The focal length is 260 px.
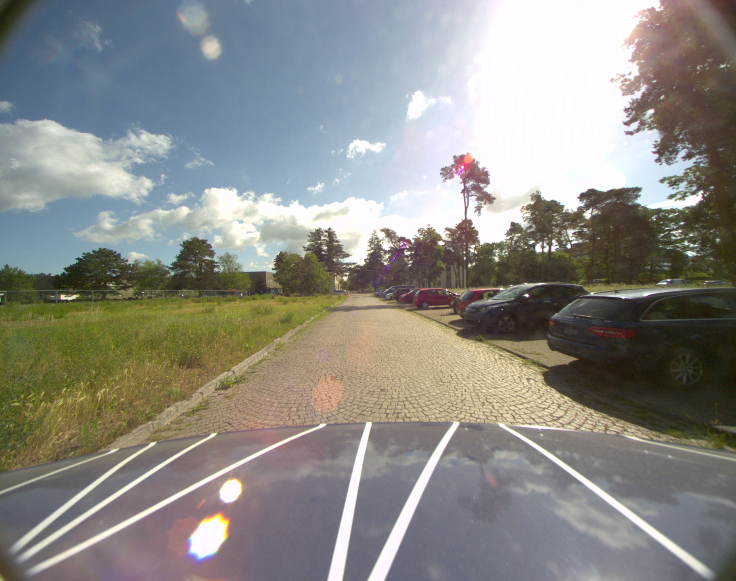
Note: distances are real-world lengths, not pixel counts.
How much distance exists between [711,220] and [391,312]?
2083 centimetres

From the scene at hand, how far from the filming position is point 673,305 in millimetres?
3840

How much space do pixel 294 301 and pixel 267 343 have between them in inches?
1024

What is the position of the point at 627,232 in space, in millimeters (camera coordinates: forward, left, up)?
(51185, -51078, 12123)

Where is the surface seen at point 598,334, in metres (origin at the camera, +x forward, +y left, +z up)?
(4.02, -3.56, -0.65)

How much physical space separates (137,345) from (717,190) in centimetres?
2939

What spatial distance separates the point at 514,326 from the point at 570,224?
6075 centimetres

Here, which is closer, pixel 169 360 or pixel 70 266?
pixel 169 360

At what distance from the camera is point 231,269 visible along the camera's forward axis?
7908 cm

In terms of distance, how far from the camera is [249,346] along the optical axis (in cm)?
718

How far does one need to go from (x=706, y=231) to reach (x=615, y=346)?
2291cm

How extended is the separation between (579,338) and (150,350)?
28.4 ft

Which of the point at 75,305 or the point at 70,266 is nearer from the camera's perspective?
the point at 75,305

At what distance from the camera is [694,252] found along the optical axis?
17.3 meters

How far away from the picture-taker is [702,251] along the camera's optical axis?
55.7ft

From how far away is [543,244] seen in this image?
52.9 metres

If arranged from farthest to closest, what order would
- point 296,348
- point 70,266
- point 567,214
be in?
point 70,266 → point 567,214 → point 296,348

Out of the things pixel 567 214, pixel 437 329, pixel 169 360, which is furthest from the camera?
pixel 567 214

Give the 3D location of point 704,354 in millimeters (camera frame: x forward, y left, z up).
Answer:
(3568, -4626, -846)

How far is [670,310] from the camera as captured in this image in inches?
150

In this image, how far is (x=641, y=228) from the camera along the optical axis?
1814 inches

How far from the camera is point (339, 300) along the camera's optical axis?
35.4 metres

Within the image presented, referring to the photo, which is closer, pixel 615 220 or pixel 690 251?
pixel 690 251
